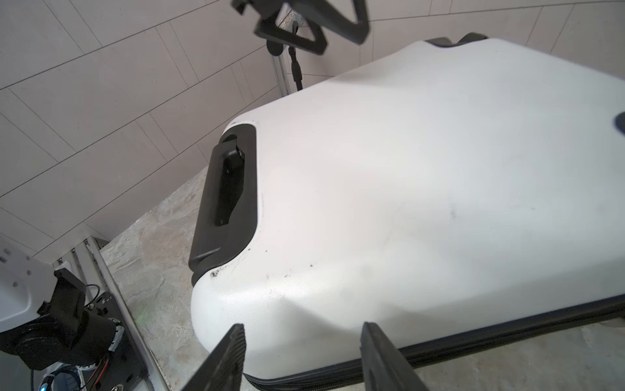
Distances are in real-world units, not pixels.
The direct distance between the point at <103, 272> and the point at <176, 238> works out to 0.172 meters.
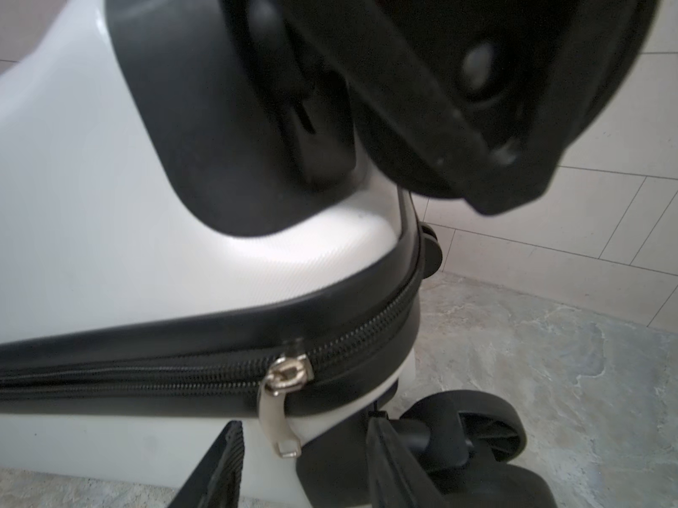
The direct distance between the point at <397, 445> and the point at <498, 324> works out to 0.433 meters.
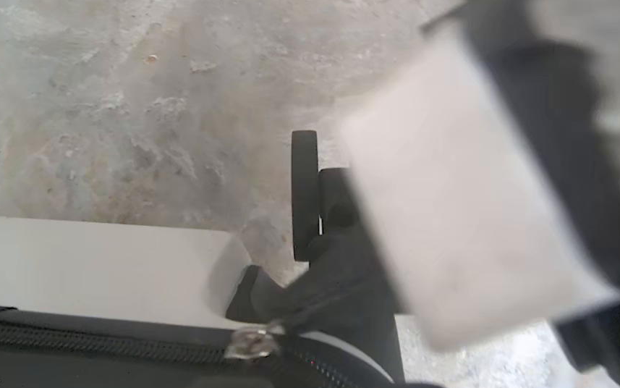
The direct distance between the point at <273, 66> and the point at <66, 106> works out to 0.162 meters.
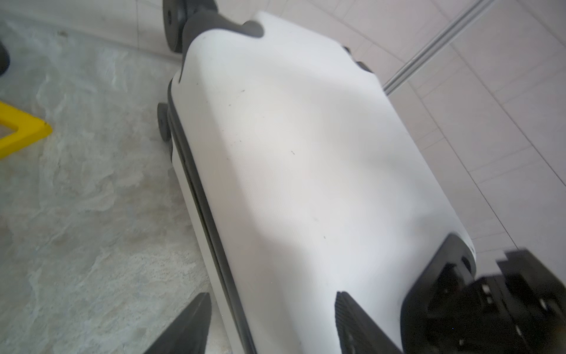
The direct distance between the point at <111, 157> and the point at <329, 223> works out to 0.315 meters.
